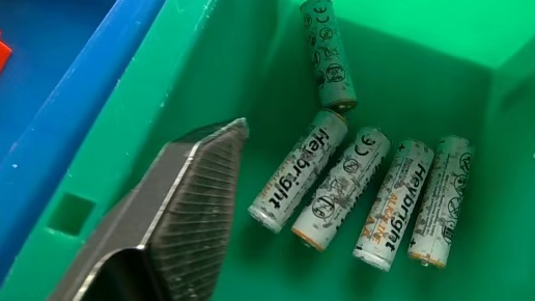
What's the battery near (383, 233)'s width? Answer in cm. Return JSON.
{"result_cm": 1.6}
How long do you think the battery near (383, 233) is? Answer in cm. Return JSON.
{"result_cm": 5.8}
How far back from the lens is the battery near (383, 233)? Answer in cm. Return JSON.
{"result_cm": 16.7}
